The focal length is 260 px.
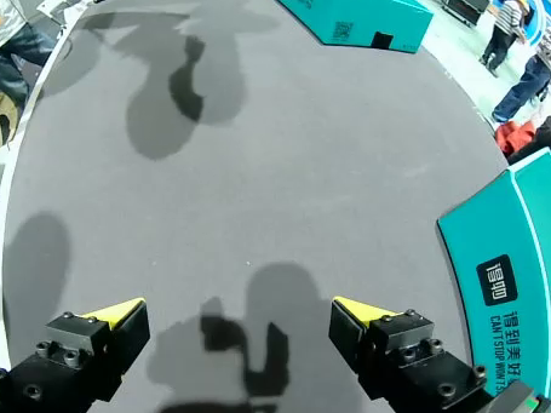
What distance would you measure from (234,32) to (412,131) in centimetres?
39.6

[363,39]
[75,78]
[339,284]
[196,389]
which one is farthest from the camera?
[363,39]

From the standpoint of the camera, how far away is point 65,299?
20.5 cm

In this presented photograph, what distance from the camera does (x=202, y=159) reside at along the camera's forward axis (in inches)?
11.86

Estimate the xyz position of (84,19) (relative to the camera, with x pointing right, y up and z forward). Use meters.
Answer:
(-0.595, 0.632, 0.493)

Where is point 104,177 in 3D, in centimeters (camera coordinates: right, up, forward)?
(-21.7, 3.9, 27.5)

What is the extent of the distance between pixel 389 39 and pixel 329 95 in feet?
0.969

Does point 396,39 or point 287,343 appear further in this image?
point 396,39

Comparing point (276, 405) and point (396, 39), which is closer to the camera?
point (276, 405)

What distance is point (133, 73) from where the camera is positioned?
364 mm

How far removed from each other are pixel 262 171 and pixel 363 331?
0.801 feet

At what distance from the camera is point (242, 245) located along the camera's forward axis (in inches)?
10.38

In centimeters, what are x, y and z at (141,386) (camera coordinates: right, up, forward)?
(-12.8, -18.5, 18.5)

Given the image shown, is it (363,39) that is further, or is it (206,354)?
(363,39)

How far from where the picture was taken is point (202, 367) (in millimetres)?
206

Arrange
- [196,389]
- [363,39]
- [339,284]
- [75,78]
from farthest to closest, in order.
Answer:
[363,39] → [75,78] → [339,284] → [196,389]

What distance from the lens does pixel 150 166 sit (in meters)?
0.288

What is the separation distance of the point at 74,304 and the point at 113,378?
22.4 cm

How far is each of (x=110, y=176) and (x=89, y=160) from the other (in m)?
0.053

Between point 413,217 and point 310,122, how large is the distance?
19.1cm

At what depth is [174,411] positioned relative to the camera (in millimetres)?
180

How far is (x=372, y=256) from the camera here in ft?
0.908

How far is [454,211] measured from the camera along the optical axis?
0.313 metres
